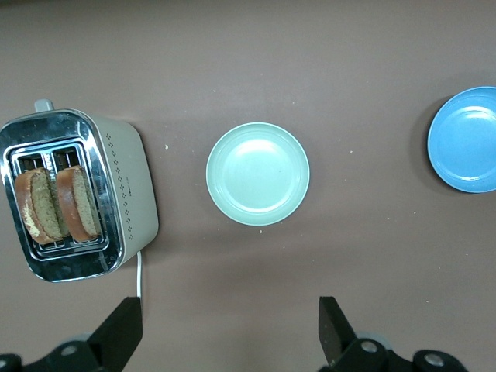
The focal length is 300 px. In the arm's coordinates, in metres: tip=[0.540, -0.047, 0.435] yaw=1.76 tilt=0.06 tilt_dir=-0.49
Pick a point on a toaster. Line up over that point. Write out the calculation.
Toaster: pixel (56, 139)
Where the gripper would land: (254, 190)
Error right in the image ≈ -0.271 m
Error up in the image ≈ 0.102 m
Image right, in the arm's axes = (cos(yaw), sin(yaw)) = (cos(1.76), sin(1.76)) = (-0.188, 0.982)
Image up, in the arm's axes = (-sin(yaw), cos(yaw)) = (-0.982, -0.188)
Move = error right × image right + error up × image up = -0.271 × (-0.188, 0.982) + 0.102 × (-0.982, -0.188) = (-0.049, -0.285) m
New position = tip + move = (0.540, -0.047) + (-0.049, -0.285) = (0.491, -0.332) m
Distance to move = √((-0.049)² + (-0.285)²) = 0.289 m
Lined up already (within 0.02 m)? 0.289 ≥ 0.02, so no
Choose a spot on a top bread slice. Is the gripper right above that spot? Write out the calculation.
Top bread slice: pixel (76, 203)
Where the gripper would land: (254, 190)
Error right in the image ≈ -0.231 m
Error up in the image ≈ 0.016 m (as if seen from straight overhead; perspective puts the point's pixel below the landing spot)
Image right, in the arm's axes = (cos(yaw), sin(yaw)) = (cos(1.76), sin(1.76)) = (-0.188, 0.982)
Image up, in the arm's axes = (-sin(yaw), cos(yaw)) = (-0.982, -0.188)
Move = error right × image right + error up × image up = -0.231 × (-0.188, 0.982) + 0.016 × (-0.982, -0.188) = (0.028, -0.230) m
New position = tip + move = (0.540, -0.047) + (0.028, -0.230) = (0.568, -0.277) m
Distance to move = √(0.028² + (-0.230)²) = 0.232 m
Lined up (within 0.02 m)? 0.232 ≥ 0.02, so no
